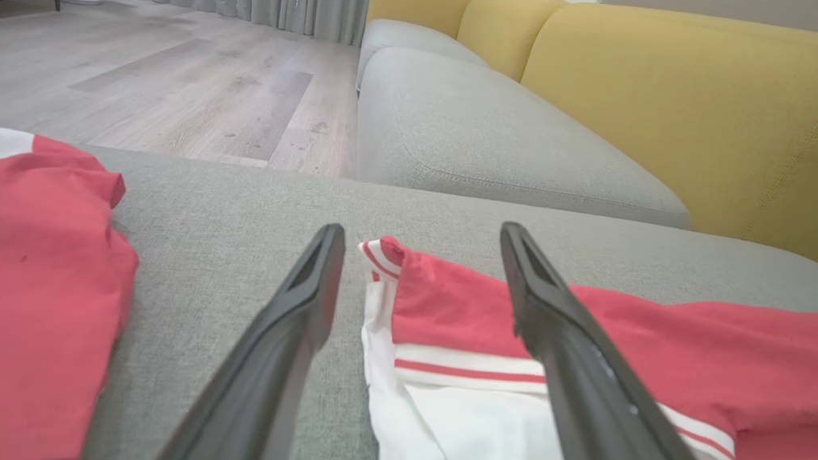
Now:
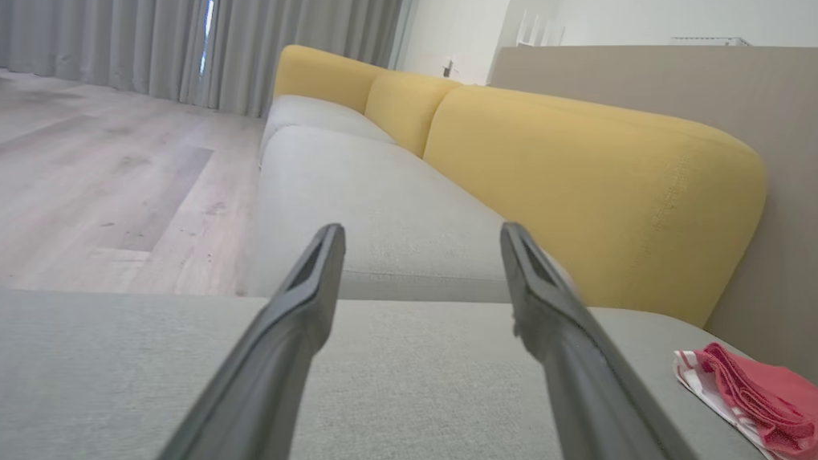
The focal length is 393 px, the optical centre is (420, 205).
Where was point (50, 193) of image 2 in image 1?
[180, 106]
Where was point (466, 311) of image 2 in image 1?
[587, 215]
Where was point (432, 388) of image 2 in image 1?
[564, 268]
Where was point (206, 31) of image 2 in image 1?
out of view
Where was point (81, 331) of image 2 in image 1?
[261, 187]
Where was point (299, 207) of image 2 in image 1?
[411, 117]
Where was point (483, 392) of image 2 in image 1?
[614, 278]
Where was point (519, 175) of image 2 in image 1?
[633, 100]
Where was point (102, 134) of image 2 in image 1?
[215, 56]
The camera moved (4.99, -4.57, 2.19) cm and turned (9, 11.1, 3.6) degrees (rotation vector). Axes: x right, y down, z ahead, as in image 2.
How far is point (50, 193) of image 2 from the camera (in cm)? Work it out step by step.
Match in image 1: (180, 106)
Lens distortion: too large to triangulate
Estimated depth ≈ 119.0 cm
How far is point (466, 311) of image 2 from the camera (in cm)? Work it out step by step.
Match in image 1: (587, 215)
Lens distortion: small
Corrected for the turn = (587, 215) rotated by (-9, -11.1, -3.6) degrees = (507, 267)
Disparity in y = 267 - 311 = -44 px
Pixels from centre = 267 - 205 = 62 px
Depth = (focal length × move down - pixels from centre × move ahead) / disparity = (393 × (-4.57) - 62 × 2.19) / (-44) = (-1796.01 - 135.78) / (-44) = -1931.79 / (-44) = 43.9 cm
